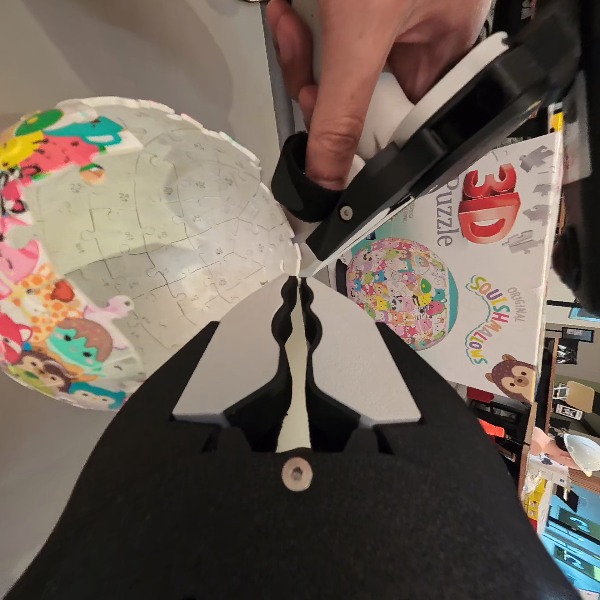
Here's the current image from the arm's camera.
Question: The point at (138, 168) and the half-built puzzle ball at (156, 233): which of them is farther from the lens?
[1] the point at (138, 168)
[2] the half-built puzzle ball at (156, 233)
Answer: [2] the half-built puzzle ball at (156, 233)

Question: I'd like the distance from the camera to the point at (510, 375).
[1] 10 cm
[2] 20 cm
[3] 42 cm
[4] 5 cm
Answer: [2] 20 cm

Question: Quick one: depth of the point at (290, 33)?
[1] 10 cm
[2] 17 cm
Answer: [1] 10 cm

